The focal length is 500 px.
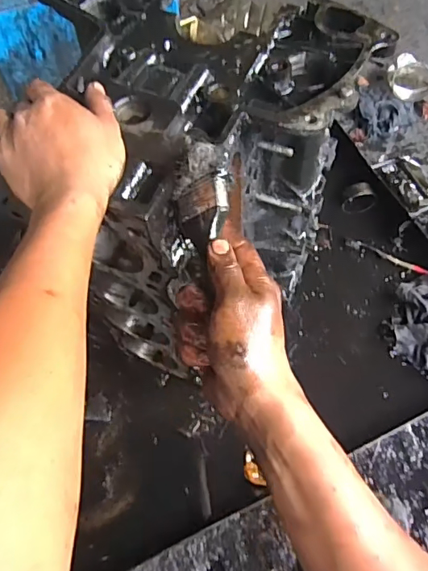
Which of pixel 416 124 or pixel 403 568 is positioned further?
pixel 416 124

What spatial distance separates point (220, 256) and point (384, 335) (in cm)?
54.3

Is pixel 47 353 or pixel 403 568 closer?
pixel 47 353

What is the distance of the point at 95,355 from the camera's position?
2.802ft

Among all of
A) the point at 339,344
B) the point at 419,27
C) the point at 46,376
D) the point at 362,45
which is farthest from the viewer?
the point at 419,27

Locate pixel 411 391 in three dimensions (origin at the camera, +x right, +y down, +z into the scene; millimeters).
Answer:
(313, 164, 789)

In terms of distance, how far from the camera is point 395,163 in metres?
0.958

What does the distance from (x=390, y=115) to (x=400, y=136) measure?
0.173ft

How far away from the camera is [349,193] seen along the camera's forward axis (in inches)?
37.25

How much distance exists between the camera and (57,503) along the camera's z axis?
0.213 metres

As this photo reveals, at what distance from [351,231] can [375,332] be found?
9.01 inches

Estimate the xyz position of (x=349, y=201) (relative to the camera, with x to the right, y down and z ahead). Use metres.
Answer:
(0.268, -0.168, 0.953)

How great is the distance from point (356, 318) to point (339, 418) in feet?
0.555

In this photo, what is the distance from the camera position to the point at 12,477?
20.2 cm

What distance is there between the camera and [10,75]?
0.914 meters

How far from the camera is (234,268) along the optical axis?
36.2 centimetres

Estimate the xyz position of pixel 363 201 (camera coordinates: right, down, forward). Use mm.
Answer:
(295, -167, 948)

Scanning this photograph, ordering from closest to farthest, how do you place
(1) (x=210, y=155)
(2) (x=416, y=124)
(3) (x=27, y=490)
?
(3) (x=27, y=490) → (1) (x=210, y=155) → (2) (x=416, y=124)

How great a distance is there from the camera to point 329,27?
18.81 inches

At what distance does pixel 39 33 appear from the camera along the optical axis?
86.1 centimetres

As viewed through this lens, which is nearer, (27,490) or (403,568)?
(27,490)

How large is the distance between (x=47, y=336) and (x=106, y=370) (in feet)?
1.991

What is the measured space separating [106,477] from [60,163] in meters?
0.544
